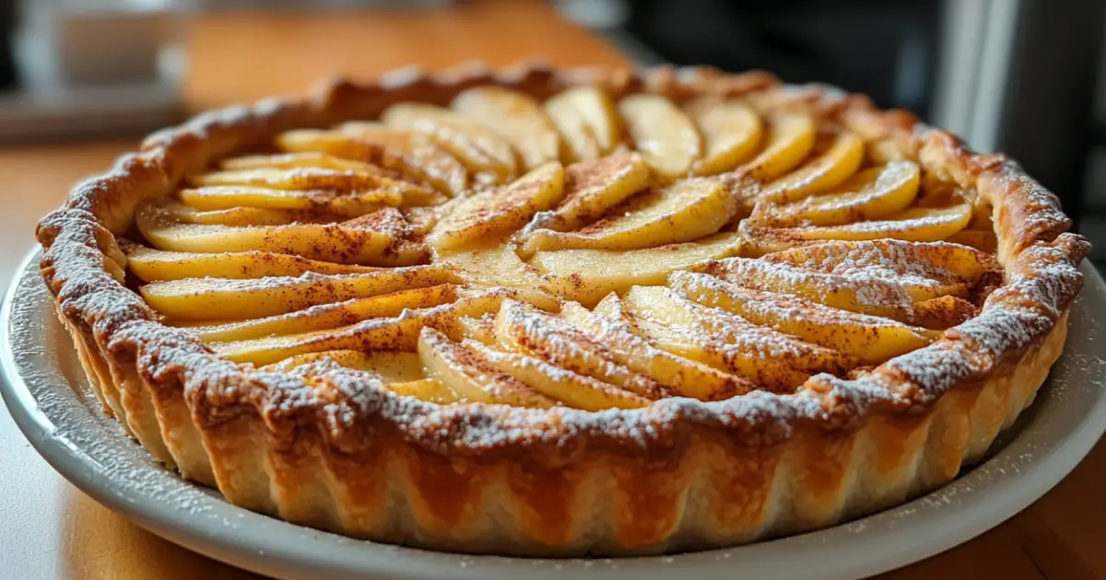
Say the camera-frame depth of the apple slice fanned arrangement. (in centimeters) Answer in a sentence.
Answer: The camera sees the apple slice fanned arrangement at a depth of 42.7 cm.
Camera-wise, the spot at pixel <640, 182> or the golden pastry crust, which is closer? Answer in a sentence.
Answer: Between the spot at pixel <640, 182> and the golden pastry crust, the one that comes first in depth is the golden pastry crust.
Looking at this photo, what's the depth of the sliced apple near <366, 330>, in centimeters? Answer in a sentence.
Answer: In this image, the depth of the sliced apple near <366, 330> is roughly 37.9 cm.
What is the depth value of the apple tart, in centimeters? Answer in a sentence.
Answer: By my estimate, the apple tart is 40.2 cm from the camera.
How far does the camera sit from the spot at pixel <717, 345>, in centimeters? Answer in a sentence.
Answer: The camera sees the spot at pixel <717, 345> at a depth of 37.0 cm.
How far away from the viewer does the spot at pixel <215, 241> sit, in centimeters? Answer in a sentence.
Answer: From the lens, the spot at pixel <215, 241> is about 42.4 cm away.
